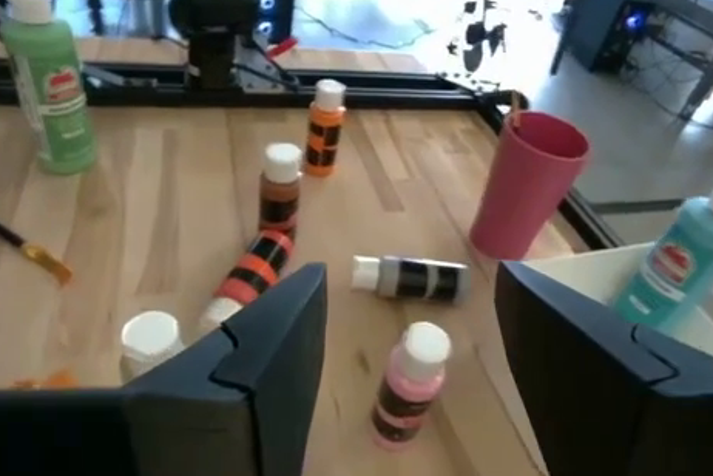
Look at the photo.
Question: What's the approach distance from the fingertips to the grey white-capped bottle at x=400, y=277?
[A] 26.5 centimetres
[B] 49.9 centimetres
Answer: [A] 26.5 centimetres

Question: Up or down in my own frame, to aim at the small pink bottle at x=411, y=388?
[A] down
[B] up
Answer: [A] down

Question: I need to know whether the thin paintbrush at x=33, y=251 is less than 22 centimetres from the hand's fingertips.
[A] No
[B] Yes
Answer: [A] No

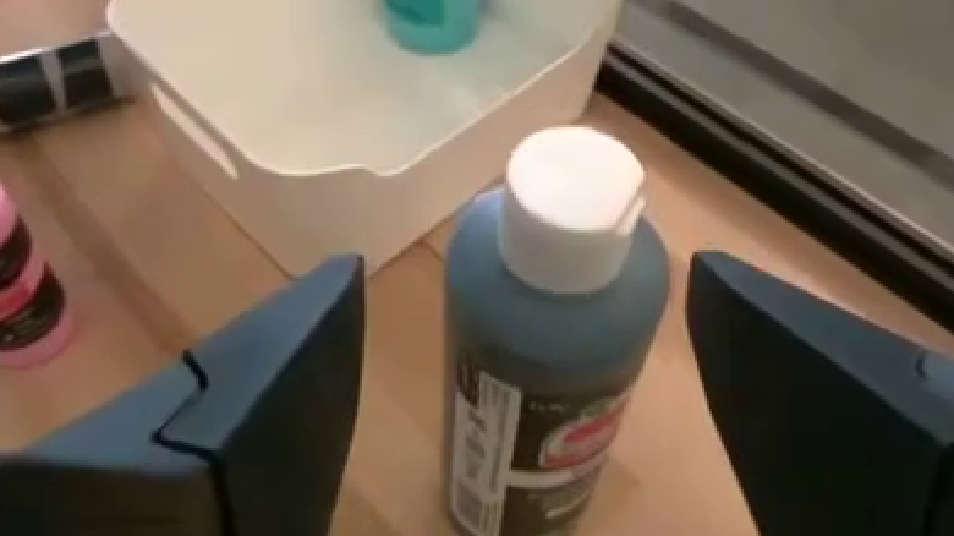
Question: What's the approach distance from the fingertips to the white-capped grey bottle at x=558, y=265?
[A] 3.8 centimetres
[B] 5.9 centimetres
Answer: [A] 3.8 centimetres

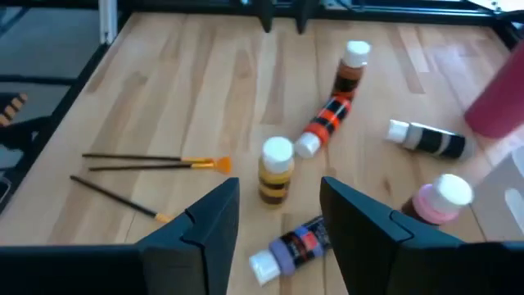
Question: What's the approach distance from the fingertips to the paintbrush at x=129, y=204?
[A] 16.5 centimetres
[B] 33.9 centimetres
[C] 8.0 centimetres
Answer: [A] 16.5 centimetres

